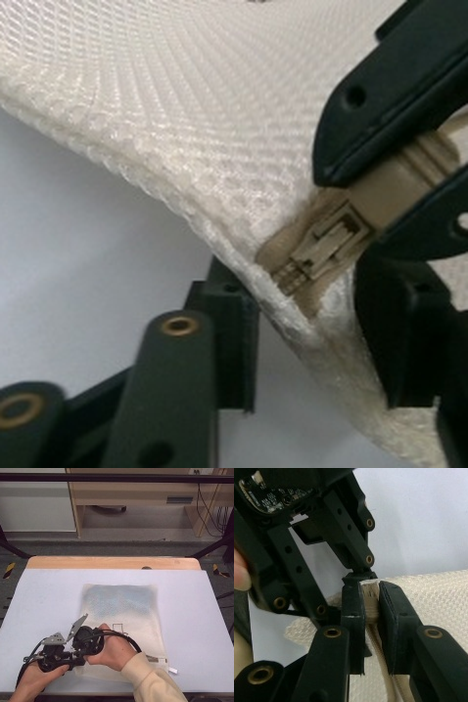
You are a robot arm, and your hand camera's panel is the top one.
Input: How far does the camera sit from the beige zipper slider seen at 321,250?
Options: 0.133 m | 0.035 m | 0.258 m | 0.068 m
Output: 0.068 m
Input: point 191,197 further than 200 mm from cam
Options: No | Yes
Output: No
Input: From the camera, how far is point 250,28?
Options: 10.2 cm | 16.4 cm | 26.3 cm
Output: 16.4 cm
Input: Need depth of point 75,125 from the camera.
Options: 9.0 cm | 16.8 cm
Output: 9.0 cm
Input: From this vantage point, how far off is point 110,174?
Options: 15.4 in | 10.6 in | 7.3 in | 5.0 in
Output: 5.0 in
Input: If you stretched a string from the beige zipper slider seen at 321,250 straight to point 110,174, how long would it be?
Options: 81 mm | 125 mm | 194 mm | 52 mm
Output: 81 mm
